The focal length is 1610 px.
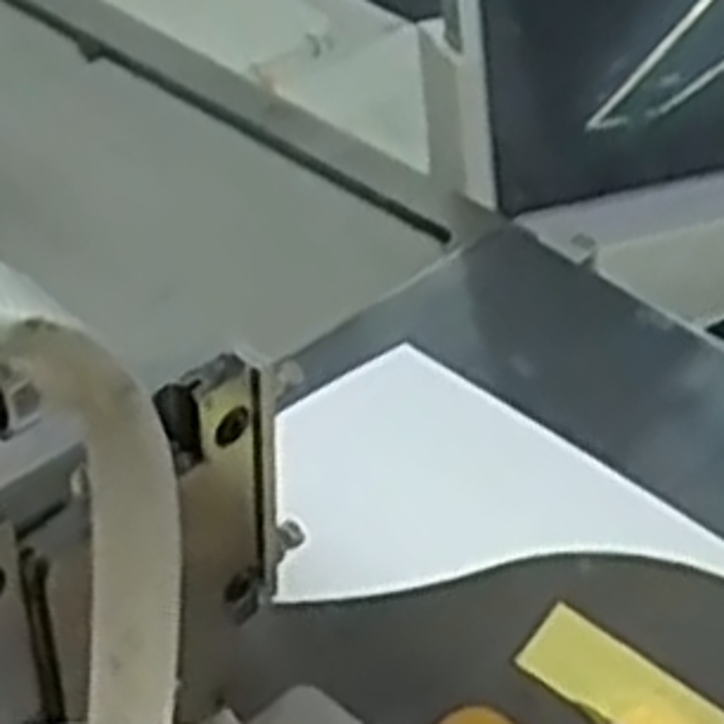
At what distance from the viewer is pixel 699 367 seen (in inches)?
20.13

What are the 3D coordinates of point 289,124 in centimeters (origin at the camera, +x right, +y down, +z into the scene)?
(-2.8, -9.3, 63.7)

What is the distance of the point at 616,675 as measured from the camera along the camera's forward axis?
1.360ft

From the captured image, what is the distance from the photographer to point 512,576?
0.442 metres

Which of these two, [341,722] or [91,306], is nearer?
[341,722]

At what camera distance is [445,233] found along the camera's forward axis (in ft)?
1.922

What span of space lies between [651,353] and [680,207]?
21.3cm

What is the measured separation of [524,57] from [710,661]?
0.323 m

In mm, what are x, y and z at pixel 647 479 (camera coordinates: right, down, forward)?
(86, 35, 478)

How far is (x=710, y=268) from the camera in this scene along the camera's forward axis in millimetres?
725

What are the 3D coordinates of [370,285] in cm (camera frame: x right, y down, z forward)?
(0.3, -2.6, 55.8)

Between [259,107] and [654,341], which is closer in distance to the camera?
[654,341]

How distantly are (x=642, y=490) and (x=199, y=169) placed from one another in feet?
0.754

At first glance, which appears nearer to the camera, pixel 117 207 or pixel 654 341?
pixel 654 341

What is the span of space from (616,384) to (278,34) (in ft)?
1.544

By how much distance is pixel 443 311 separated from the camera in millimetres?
533

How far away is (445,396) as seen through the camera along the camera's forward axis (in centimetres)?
50.5

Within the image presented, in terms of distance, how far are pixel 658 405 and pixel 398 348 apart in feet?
0.282

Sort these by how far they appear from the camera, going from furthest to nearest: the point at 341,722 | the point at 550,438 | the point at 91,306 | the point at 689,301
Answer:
the point at 689,301 → the point at 91,306 → the point at 550,438 → the point at 341,722

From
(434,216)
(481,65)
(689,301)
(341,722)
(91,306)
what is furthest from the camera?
(689,301)

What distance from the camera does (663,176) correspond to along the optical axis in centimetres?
71.2

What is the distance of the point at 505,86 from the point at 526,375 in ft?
0.661

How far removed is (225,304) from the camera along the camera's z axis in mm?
545
